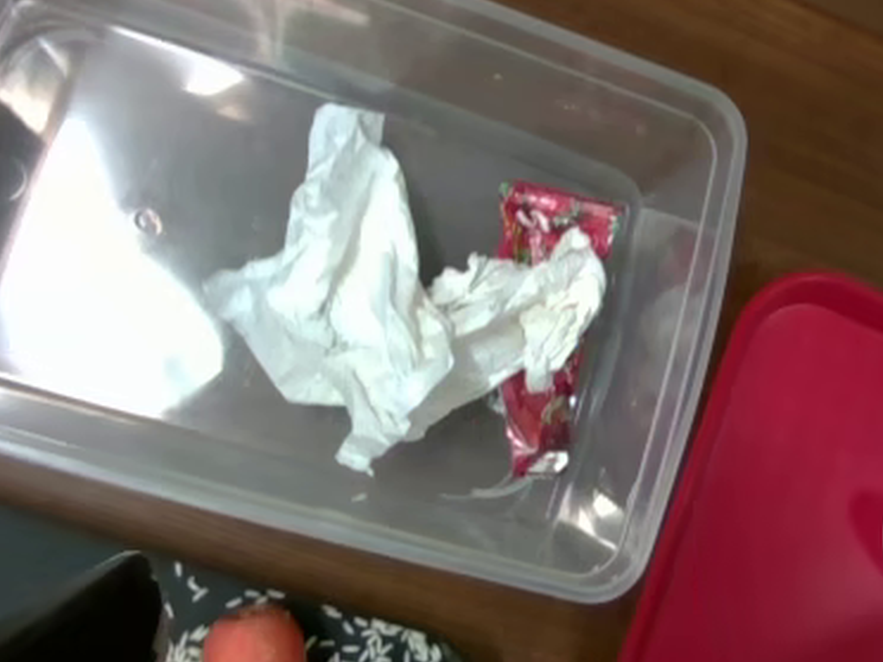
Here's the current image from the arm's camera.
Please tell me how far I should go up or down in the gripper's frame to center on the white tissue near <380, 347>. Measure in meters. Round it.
Down 0.07 m.
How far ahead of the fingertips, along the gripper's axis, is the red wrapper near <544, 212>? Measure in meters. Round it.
0.26 m.
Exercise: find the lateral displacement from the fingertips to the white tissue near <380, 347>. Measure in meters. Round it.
Left 0.06 m.
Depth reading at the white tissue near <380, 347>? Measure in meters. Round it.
0.30 m.
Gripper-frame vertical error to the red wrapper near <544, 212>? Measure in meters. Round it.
Down 0.04 m.
